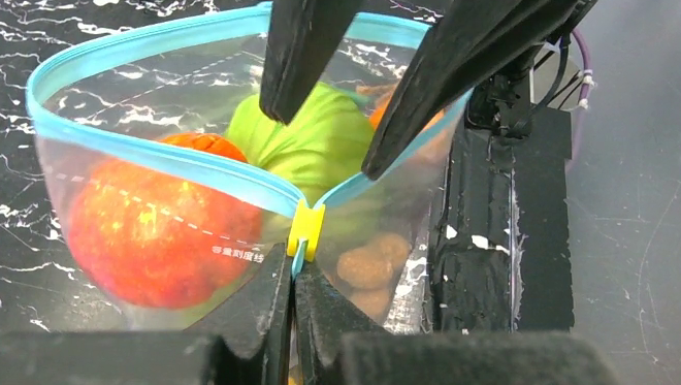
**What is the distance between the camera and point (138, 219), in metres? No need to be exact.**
It's 0.15m away.

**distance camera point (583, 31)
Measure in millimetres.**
It's roughly 588mm from the lens.

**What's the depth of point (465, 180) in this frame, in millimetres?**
That's 464mm.

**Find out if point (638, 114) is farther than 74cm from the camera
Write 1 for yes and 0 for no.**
0

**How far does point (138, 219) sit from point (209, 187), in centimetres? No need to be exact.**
About 3cm apart.

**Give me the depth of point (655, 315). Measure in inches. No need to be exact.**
Depth: 17in.

